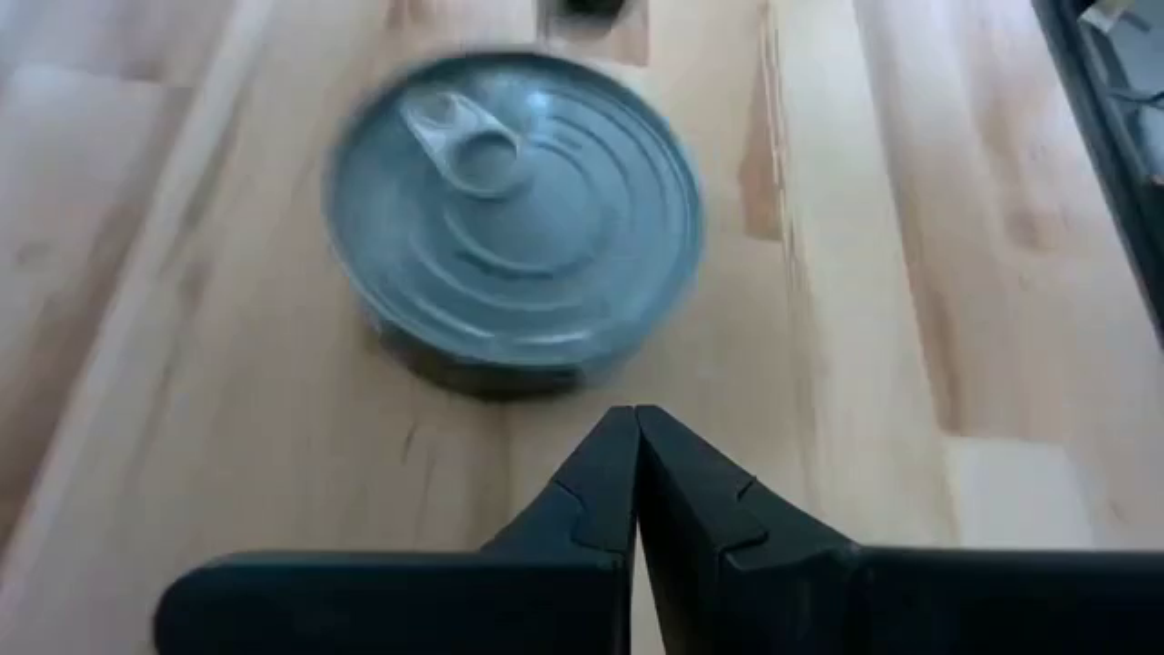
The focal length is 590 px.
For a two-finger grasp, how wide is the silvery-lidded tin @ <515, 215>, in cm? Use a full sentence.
The span of the silvery-lidded tin @ <515, 215> from edge to edge is 8.5 cm.
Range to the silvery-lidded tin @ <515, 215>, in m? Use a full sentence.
From where the picture was taken, the silvery-lidded tin @ <515, 215> is about 0.136 m away.
